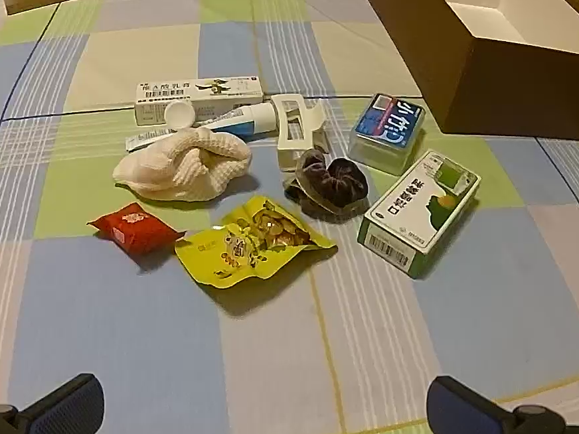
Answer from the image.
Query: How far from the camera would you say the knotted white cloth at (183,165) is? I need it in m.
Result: around 0.371 meters
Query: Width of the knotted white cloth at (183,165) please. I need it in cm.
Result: around 6.0 centimeters
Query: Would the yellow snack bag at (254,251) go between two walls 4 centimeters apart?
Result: no
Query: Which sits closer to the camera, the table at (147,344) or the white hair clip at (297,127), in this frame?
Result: the table
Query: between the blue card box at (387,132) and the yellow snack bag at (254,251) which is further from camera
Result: the blue card box
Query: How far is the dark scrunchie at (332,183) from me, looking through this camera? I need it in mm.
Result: around 377 millimeters
